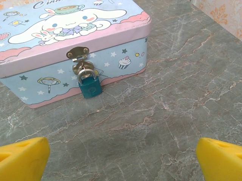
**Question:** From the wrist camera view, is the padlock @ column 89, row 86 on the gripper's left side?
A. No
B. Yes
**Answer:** B. Yes

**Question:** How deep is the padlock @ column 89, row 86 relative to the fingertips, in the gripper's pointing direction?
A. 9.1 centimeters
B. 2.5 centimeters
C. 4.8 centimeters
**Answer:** A. 9.1 centimeters

